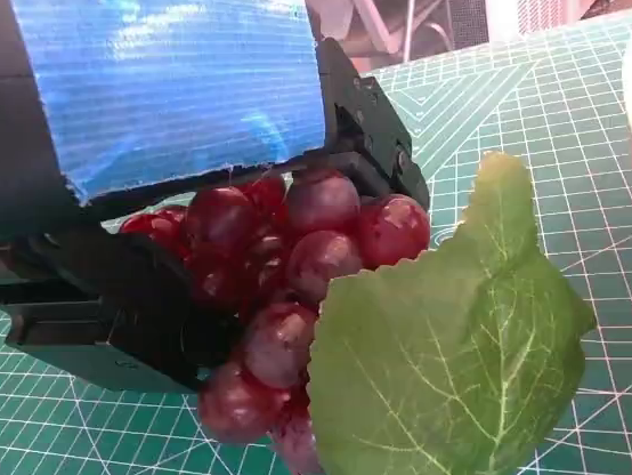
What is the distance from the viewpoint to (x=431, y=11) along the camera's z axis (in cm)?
150.9

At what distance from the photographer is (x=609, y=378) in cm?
10.9

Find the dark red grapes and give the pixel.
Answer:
[291,265]

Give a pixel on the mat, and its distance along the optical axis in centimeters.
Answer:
(53,448), 15.3 centimeters

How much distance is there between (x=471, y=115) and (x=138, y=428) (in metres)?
0.201

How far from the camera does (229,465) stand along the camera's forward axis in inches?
4.97

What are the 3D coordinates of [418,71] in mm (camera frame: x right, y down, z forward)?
(65, -106, 285)

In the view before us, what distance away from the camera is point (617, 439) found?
9.8 cm

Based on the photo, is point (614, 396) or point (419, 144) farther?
point (419, 144)

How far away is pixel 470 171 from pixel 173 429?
152mm

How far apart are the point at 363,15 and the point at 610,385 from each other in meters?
1.572

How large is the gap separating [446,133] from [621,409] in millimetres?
149

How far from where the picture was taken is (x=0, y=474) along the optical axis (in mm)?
152

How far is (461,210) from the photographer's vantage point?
174 millimetres

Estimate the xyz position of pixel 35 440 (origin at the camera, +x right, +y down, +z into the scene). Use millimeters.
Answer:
(-100, 72, 158)

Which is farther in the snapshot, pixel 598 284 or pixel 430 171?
pixel 430 171

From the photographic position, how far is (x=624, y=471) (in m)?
0.094

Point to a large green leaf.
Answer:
(450, 356)

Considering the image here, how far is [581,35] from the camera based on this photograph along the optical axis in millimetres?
246
